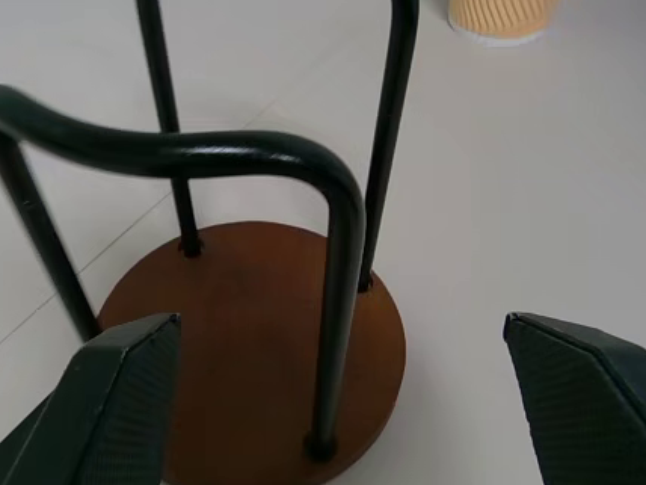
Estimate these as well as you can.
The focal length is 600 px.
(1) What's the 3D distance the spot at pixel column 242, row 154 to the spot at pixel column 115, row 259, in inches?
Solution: 6.2 inches
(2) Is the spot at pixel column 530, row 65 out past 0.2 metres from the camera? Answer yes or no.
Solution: yes
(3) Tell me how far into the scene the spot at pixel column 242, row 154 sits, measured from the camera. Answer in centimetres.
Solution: 7.7 centimetres
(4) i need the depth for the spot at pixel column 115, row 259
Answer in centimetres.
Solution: 22.0 centimetres
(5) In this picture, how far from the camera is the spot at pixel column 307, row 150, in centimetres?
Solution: 8.1 centimetres
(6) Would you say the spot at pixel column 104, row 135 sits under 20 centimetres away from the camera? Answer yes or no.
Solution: yes
